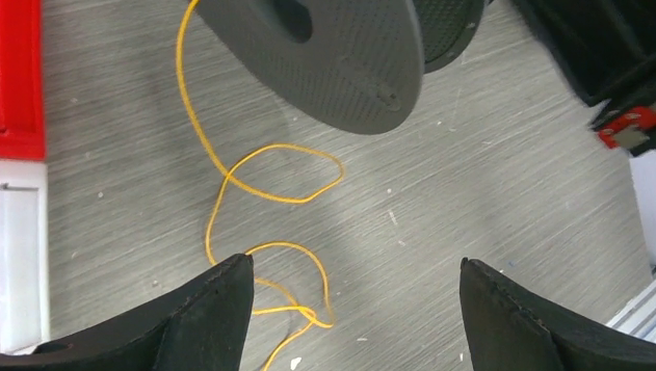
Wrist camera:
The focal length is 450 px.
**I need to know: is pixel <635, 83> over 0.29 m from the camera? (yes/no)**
No.

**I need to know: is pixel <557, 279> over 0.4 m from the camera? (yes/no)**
Yes.

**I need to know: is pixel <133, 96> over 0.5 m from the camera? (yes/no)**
No.

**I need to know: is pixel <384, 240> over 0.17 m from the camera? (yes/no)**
Yes.

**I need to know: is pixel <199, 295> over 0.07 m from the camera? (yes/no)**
Yes.

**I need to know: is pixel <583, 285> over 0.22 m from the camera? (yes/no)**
Yes.

